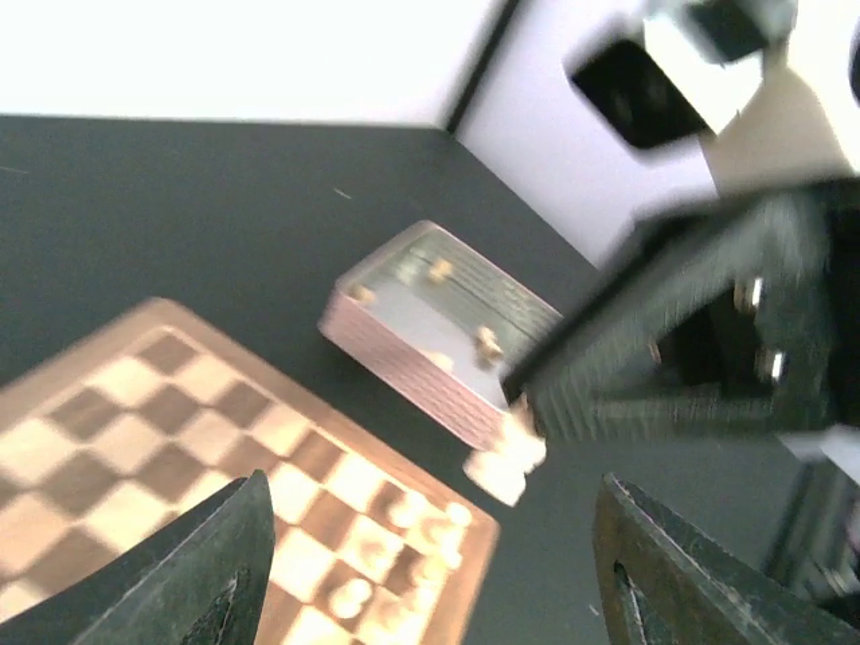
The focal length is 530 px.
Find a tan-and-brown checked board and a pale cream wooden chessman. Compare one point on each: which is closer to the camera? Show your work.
Tan-and-brown checked board: at (156, 410), depth ≈ 31.1 cm
Pale cream wooden chessman: at (347, 598), depth ≈ 28.1 cm
Depths: 28.1 < 31.1
Closer to the camera: pale cream wooden chessman
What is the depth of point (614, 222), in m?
0.77
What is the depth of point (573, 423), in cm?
14.2
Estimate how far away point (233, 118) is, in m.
0.65
